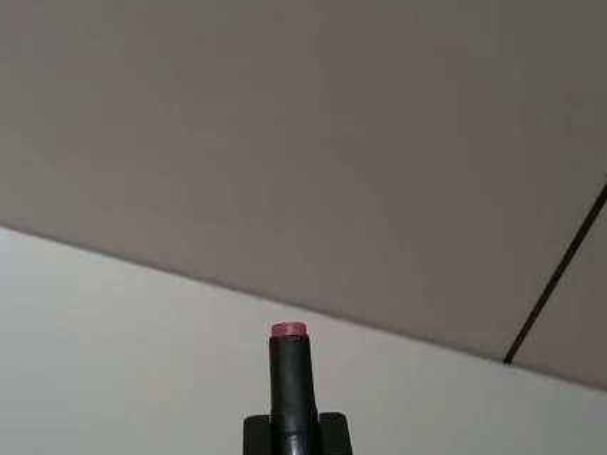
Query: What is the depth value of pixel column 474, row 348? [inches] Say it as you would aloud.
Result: Fourteen inches.
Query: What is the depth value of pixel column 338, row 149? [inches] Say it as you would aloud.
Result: Eleven inches.
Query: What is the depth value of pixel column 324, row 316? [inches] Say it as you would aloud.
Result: Fifteen inches.
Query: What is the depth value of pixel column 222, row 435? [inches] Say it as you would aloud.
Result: Twelve inches.
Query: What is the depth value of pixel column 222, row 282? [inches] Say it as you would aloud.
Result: Fifteen inches.
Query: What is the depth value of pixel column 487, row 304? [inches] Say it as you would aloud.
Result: Thirteen inches.
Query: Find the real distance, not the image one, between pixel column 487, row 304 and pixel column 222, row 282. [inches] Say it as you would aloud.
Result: Seven inches.
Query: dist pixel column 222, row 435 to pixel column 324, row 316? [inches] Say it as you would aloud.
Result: Four inches.
